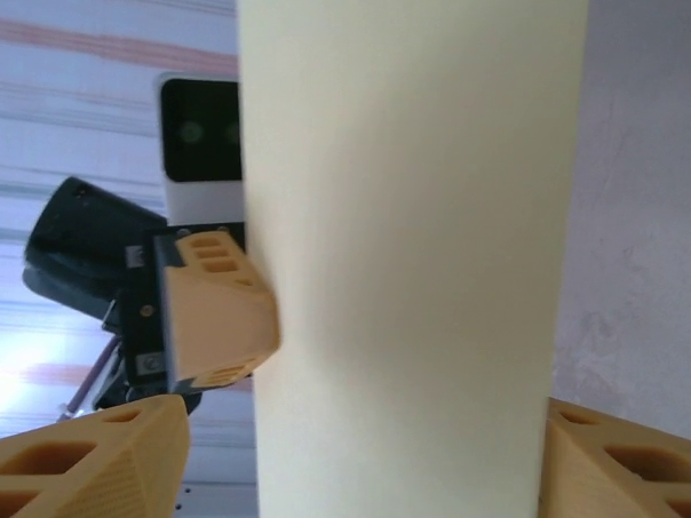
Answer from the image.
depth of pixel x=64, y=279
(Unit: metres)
0.236
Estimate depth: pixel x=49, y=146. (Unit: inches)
25.9
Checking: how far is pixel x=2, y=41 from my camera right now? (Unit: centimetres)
62.1
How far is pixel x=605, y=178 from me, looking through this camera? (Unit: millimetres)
330
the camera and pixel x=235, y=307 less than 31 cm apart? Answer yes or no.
Yes
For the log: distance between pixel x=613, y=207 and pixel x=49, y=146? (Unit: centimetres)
72.6
